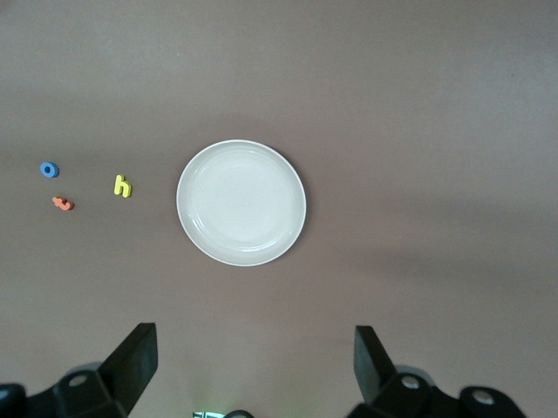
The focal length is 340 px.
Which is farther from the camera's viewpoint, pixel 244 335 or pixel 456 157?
pixel 244 335

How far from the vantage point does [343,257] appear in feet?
1.781

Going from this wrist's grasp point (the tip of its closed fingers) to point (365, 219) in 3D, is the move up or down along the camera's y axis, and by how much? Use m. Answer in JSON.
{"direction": "up", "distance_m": 0.045}

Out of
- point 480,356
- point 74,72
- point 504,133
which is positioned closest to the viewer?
point 504,133

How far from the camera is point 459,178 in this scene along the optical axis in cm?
48.9

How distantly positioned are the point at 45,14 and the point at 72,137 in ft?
0.574

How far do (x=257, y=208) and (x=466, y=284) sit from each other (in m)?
0.353

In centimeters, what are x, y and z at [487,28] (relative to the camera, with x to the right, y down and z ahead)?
(26.8, -23.7, 43.3)

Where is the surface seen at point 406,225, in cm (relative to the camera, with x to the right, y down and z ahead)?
(19.3, 2.4, 51.7)

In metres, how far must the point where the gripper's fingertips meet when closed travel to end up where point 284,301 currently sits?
0.425

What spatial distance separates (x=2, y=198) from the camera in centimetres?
58.0

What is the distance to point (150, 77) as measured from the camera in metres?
0.496

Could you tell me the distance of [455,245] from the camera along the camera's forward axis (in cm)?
51.7

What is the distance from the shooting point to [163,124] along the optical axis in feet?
1.686

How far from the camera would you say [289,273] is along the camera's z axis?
1.840 ft

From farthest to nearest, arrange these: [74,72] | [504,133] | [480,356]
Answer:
[480,356] → [74,72] → [504,133]

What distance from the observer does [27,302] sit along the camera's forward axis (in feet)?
2.095

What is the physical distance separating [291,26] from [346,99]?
0.406 ft

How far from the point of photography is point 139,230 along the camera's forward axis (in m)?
0.569

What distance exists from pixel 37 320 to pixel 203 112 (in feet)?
1.730

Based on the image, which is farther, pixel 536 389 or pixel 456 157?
pixel 536 389

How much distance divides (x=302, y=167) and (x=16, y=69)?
0.465 m

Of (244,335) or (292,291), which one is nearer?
(292,291)

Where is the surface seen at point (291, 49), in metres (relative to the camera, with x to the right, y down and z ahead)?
(0.014, -0.223, 0.465)

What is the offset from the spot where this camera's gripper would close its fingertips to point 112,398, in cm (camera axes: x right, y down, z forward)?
(-4.5, 0.3, -5.3)

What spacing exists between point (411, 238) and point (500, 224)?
0.131m

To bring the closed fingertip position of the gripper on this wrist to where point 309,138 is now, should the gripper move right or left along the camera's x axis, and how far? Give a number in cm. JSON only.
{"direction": "right", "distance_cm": 5.2}
